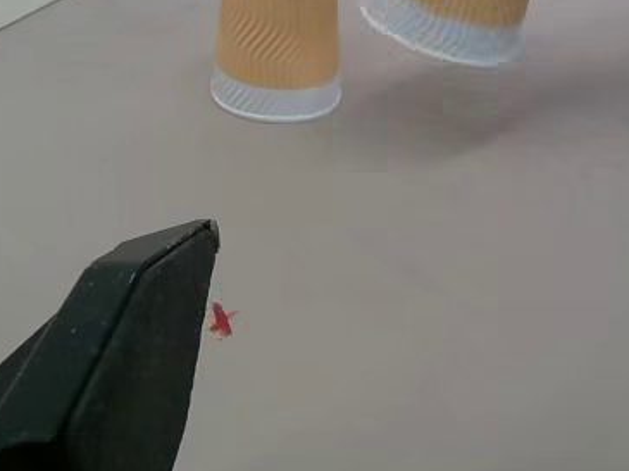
What's the distance from my viewpoint to the standing cup (centimeters)? Number only.
33.5
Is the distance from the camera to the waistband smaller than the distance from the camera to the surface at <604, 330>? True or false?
not found
